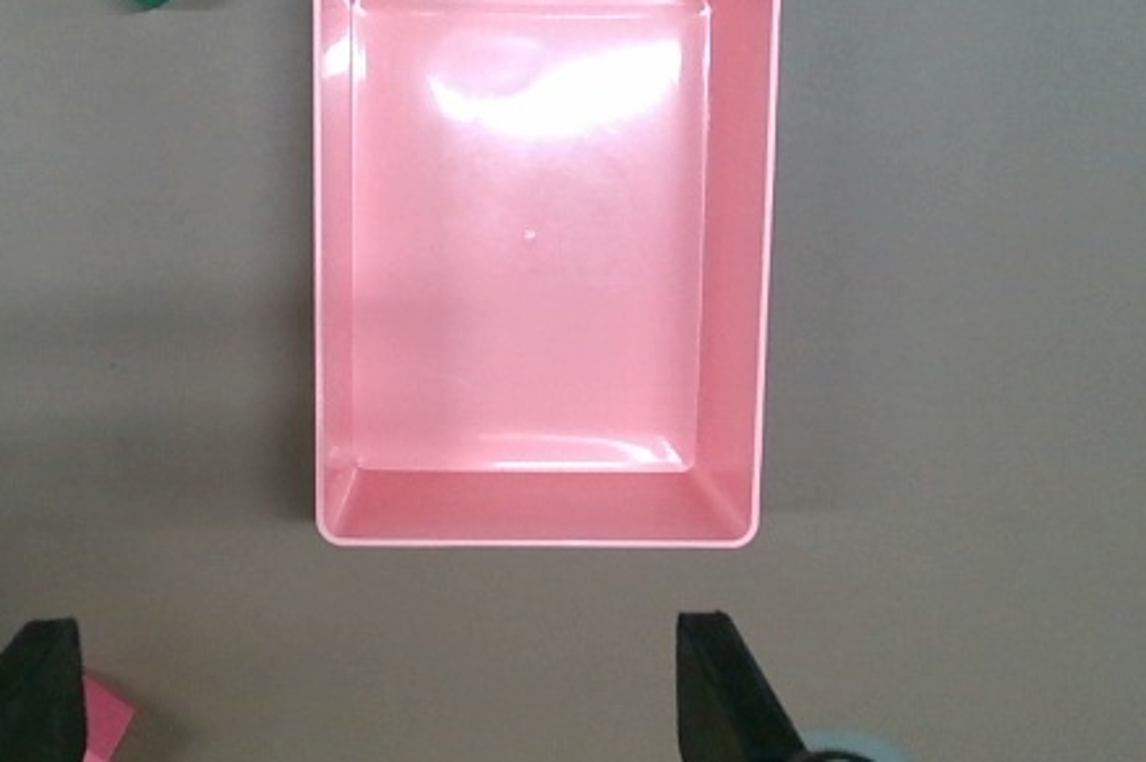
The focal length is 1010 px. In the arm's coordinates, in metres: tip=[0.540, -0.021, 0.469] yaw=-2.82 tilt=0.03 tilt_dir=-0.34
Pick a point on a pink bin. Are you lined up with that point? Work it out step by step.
Pink bin: at (544, 515)
Where the gripper would land: (443, 284)
Offset right in the image ≈ 0.059 m
Offset up in the image ≈ -0.131 m
Image right, in the arm's axes = (cos(yaw), sin(yaw)) = (cos(-2.82), sin(-2.82)) = (-0.949, -0.316)
Image up, in the arm's axes = (-sin(yaw), cos(yaw)) = (0.316, -0.949)
Move = offset right × image right + offset up × image up = 0.059 × (-0.949, -0.316) + (-0.131) × (0.316, -0.949) = (-0.097, 0.106) m
New position = tip + move = (0.540, -0.021) + (-0.097, 0.106) = (0.443, 0.085) m
Distance to move = √((-0.097)² + 0.106²) = 0.144 m
Lined up (within 0.02 m)? 0.144 ≥ 0.02, so no
